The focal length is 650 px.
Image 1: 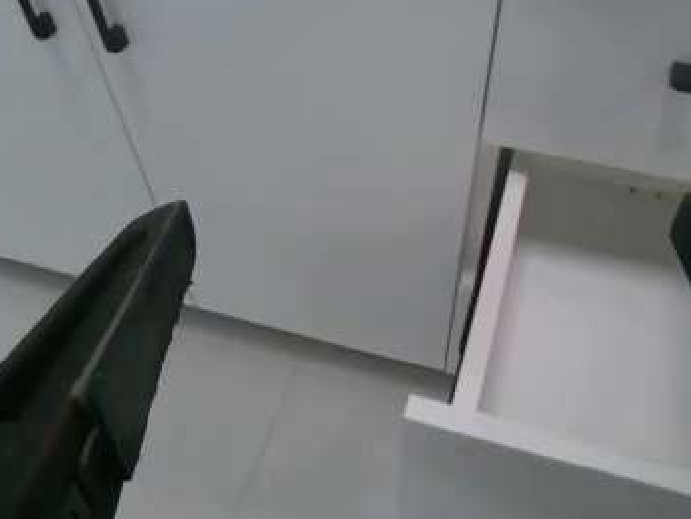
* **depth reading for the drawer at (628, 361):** 64.2 centimeters
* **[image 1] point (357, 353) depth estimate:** 109.4 centimeters
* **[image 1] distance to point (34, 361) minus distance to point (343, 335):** -85.1 centimeters
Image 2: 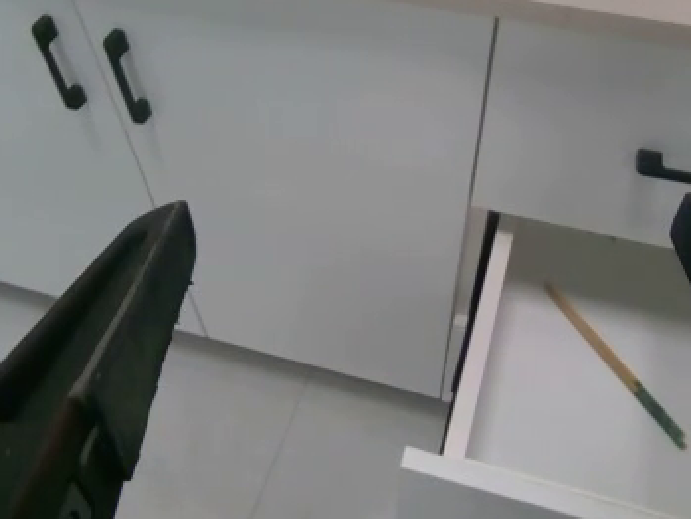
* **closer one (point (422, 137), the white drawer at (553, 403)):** point (422, 137)
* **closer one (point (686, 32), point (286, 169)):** point (686, 32)
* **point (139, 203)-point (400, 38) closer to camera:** point (400, 38)
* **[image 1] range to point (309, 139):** 66.0 centimeters
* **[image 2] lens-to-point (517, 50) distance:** 50.7 centimeters
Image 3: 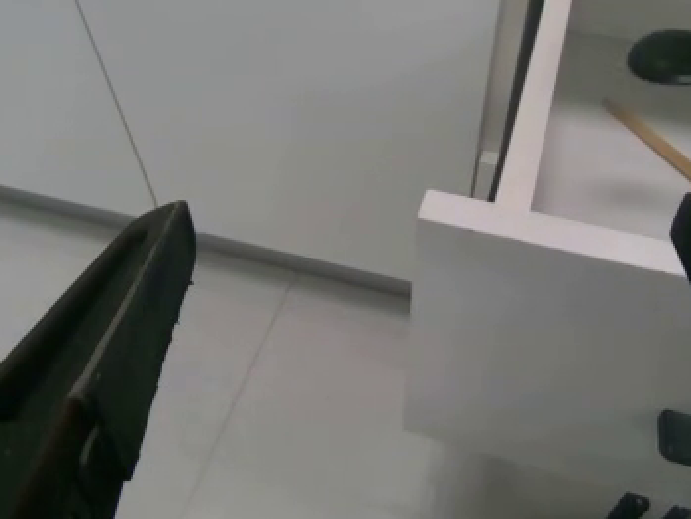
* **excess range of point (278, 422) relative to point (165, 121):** 11.3 centimeters
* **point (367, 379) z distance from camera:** 84.8 centimeters
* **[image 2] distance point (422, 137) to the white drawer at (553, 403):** 33.5 centimeters
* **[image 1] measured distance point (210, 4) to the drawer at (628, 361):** 52.5 centimeters
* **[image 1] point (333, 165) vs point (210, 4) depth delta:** 11.1 centimeters
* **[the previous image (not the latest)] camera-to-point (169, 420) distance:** 113.8 centimeters
